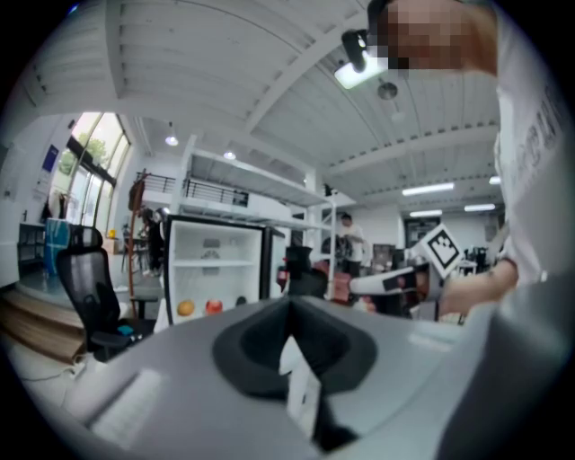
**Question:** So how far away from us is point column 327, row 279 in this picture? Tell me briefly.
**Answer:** Depth: 0.739 metres.

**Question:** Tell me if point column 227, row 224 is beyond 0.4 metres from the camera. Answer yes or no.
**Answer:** yes

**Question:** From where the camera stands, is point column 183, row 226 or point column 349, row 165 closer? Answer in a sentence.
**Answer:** Point column 183, row 226 is closer to the camera.

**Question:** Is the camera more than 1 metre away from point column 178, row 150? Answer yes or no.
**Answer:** yes

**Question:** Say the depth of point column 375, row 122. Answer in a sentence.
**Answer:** It's 1.397 metres away.

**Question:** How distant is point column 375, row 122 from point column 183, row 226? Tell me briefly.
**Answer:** Looks like 2.399 metres.

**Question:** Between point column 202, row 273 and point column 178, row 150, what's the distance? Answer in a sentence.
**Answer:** That's roughly 4.265 metres.

